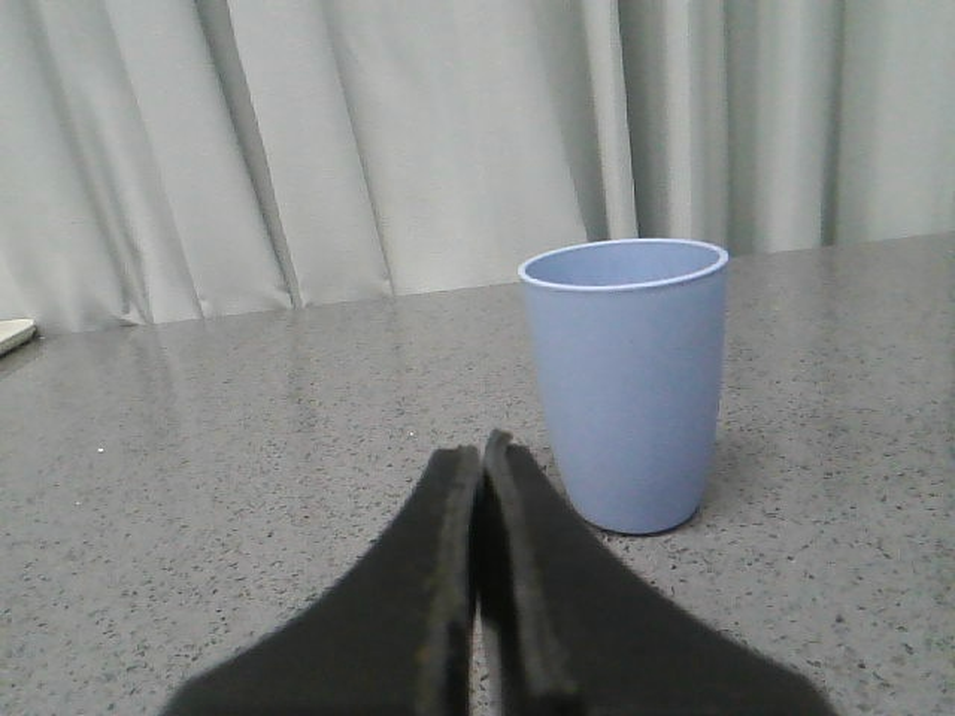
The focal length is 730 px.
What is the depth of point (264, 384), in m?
0.508
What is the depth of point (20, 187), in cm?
64.1
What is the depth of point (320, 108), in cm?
61.9
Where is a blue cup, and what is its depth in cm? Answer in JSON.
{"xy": [625, 382], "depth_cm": 25.7}
